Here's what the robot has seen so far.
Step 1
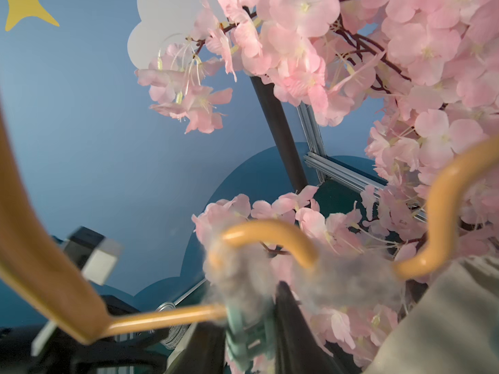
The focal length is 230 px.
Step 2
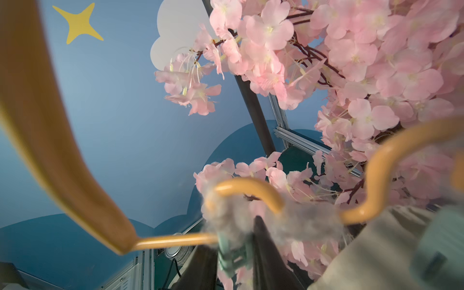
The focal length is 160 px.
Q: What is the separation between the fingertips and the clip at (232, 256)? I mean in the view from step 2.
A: about 2.1 cm
